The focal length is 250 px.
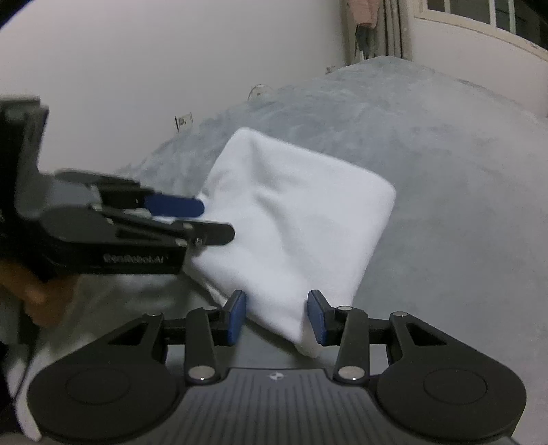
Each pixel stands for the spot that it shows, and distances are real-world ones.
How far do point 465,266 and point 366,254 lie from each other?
0.102 meters

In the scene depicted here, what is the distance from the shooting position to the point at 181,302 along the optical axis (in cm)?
18.3

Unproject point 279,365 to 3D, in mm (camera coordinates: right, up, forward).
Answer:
(2, -78, 141)

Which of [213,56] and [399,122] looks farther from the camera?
[213,56]

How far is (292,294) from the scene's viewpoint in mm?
145

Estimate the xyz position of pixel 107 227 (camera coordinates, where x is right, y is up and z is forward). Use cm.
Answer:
(-9.2, 0.6, 11.6)

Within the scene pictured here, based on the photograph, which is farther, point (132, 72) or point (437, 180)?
point (132, 72)

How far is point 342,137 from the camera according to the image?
349 mm

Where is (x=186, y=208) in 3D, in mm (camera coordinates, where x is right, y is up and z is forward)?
(-82, 27, 219)

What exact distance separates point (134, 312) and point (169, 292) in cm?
3.6

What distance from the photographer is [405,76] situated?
730 mm

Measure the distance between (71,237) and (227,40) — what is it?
1.368 meters

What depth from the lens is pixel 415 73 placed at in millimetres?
776

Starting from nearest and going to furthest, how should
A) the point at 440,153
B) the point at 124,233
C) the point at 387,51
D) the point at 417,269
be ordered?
the point at 124,233
the point at 417,269
the point at 440,153
the point at 387,51

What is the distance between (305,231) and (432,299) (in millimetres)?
110

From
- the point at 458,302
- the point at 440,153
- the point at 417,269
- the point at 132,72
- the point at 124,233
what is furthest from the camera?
the point at 132,72

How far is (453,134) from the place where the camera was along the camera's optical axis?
349mm

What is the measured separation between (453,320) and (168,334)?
0.181m

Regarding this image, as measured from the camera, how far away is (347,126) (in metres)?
0.376

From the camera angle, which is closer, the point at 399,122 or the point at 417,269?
the point at 417,269

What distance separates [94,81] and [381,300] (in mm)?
1094

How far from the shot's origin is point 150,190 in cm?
19.2

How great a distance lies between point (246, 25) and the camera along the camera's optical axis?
3.355 feet
